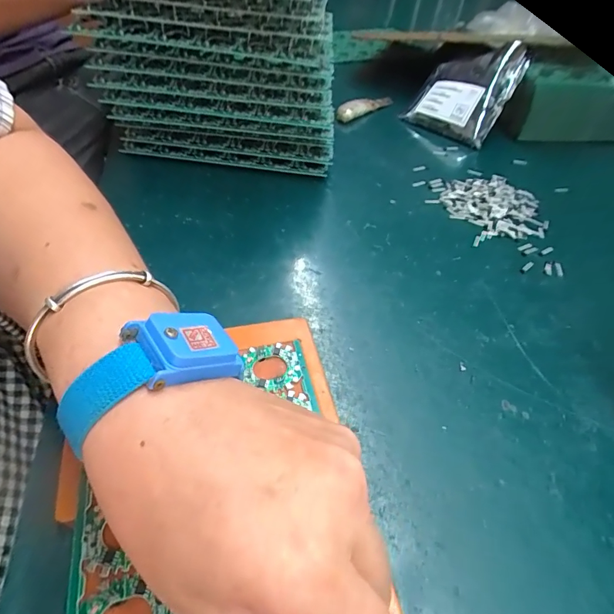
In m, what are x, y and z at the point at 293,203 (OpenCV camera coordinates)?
(-0.012, -0.096, 0.369)

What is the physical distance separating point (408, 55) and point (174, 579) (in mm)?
805

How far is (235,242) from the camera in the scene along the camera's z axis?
328mm

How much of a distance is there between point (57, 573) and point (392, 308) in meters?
0.243

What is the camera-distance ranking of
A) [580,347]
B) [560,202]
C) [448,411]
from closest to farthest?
[448,411] < [580,347] < [560,202]

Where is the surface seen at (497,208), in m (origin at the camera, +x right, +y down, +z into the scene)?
(0.185, -0.095, 0.386)

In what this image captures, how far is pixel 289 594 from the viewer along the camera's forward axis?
9.6 centimetres

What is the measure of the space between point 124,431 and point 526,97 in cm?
54.2

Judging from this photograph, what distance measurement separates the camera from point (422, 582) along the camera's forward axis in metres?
0.186

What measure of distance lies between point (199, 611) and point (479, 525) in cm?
14.9

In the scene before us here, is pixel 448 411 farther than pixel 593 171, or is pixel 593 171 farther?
pixel 593 171

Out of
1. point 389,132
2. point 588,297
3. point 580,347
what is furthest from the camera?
point 389,132

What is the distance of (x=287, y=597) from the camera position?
9.6cm

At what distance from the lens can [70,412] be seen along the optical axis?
13.7 cm

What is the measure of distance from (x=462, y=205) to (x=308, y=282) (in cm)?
18.8

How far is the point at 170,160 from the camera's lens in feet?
1.280

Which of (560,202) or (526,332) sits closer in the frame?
(526,332)

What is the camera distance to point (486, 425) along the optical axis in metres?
0.240

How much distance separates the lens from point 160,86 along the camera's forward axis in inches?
13.71

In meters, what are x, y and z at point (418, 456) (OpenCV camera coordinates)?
(0.063, 0.085, 0.225)

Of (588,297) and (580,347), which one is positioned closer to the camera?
(580,347)

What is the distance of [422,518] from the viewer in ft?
0.668

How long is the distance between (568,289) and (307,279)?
0.689 feet
